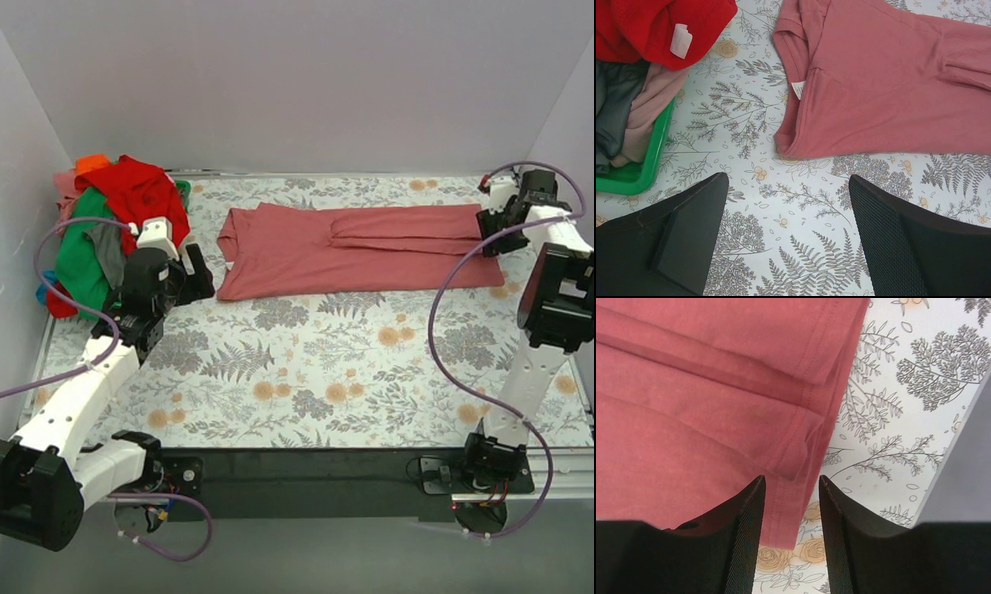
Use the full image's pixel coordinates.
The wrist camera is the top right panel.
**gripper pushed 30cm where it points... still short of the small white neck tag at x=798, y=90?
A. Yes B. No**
B

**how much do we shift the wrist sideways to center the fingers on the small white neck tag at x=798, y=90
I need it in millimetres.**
Right: 14mm

